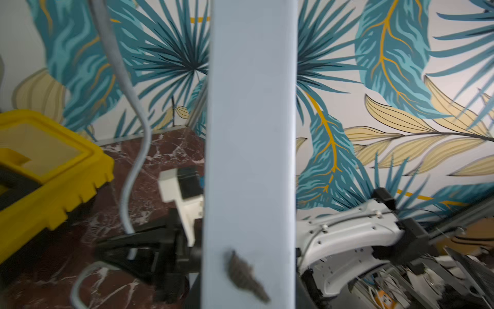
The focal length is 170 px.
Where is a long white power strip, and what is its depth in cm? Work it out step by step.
Location: (251, 133)
Opposite edges: (205, 154), (295, 154)
Apparent span = 295 − 205 = 90 px
Physical span ≈ 2.6 cm
Depth = focal length × physical span / apparent span = 170 × 2.6 / 90 = 4.9 cm
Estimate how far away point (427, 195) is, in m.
0.607
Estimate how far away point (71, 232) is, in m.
0.366
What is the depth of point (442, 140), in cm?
55.3
